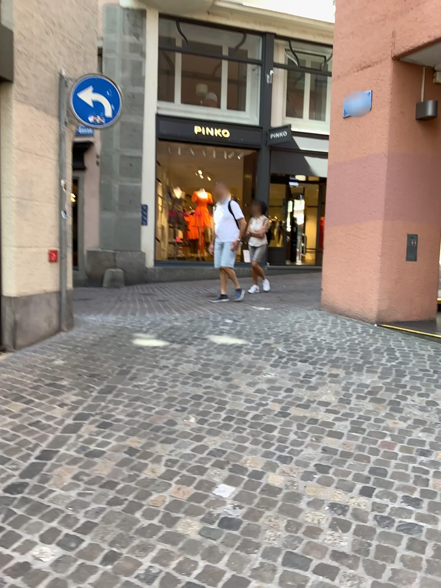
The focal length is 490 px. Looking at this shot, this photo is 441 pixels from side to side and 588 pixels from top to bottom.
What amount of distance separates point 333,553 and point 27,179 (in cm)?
424

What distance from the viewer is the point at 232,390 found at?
363 centimetres

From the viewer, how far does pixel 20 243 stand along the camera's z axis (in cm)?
467

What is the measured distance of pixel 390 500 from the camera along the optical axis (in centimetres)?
227

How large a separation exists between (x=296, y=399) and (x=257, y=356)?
0.99m

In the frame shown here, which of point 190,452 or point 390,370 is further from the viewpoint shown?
point 390,370

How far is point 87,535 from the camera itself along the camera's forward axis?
210cm

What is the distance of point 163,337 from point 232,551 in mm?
3111

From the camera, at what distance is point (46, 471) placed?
2590 millimetres

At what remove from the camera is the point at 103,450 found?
279cm

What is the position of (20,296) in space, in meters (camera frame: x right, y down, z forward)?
(-1.91, 0.04, 4.70)

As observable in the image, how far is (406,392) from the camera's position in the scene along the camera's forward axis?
3482mm

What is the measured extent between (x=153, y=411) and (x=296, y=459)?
1079 millimetres

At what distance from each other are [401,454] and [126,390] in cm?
196

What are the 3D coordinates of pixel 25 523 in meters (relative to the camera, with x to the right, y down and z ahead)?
(-0.87, 1.03, 2.19)

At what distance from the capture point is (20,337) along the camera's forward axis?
472 centimetres

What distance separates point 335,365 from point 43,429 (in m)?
2.32

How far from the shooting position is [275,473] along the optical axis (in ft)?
8.25

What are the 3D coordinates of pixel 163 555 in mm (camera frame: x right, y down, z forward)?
(-232, 1047, 1959)
